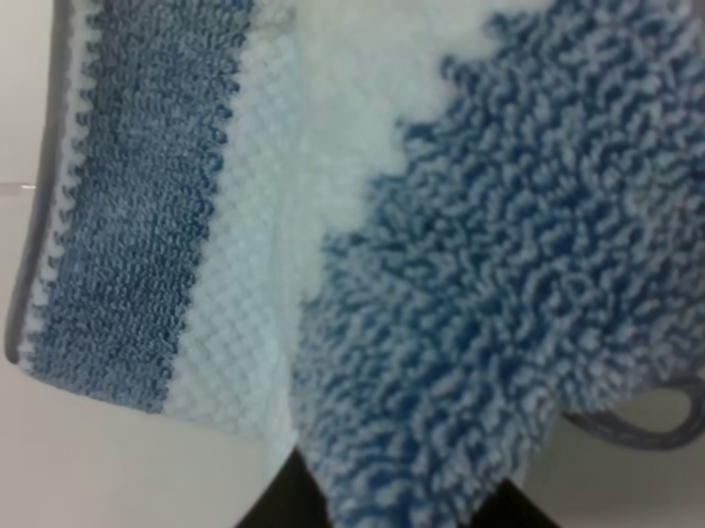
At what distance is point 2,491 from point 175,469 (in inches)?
2.97

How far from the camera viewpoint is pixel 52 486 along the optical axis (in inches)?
10.89

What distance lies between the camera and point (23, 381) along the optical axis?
0.868 feet

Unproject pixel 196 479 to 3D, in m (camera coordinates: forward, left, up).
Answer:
(0.269, 0.063, -0.086)

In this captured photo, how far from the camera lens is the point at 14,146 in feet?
0.80

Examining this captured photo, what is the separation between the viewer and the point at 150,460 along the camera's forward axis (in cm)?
26.8

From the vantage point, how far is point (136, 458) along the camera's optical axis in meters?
0.27

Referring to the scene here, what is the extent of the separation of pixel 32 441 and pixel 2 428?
0.01 meters

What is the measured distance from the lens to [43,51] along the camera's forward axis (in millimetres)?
235

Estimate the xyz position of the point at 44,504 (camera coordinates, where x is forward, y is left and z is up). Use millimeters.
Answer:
(279, 128, -99)

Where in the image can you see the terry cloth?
(332, 220)

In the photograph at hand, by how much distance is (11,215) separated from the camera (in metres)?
0.25

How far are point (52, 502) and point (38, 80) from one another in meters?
0.17

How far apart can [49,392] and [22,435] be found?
0.03 meters

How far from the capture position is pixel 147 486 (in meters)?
0.27
